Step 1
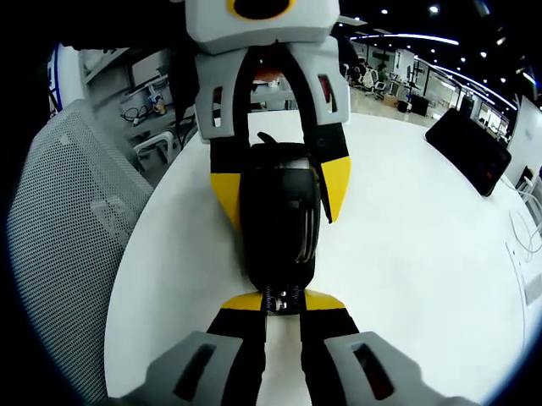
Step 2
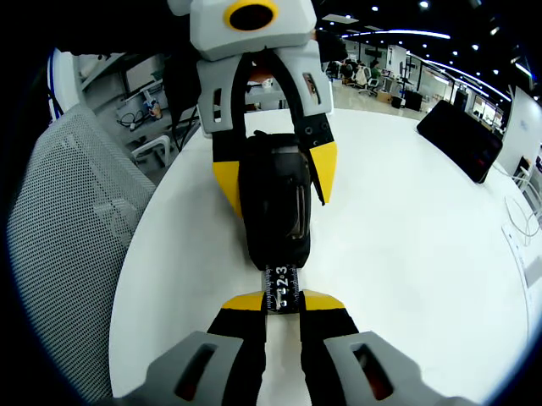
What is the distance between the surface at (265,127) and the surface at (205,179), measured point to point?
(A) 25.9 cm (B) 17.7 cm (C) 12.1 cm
(B) 17.7 cm
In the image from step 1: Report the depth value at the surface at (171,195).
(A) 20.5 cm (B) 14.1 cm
(A) 20.5 cm
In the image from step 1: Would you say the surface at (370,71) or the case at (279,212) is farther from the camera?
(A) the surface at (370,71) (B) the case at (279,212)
(A) the surface at (370,71)
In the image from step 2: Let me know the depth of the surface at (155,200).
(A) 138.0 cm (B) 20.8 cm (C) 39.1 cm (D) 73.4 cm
(B) 20.8 cm
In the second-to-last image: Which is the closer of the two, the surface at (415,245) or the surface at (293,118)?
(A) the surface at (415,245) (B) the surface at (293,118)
(A) the surface at (415,245)
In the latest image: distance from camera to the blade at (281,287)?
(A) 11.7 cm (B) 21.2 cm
(A) 11.7 cm
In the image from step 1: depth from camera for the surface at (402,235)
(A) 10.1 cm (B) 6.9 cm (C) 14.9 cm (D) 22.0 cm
(C) 14.9 cm
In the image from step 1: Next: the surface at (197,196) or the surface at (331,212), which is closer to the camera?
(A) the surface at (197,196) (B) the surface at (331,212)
(B) the surface at (331,212)
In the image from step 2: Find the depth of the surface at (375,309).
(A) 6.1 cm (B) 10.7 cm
(B) 10.7 cm
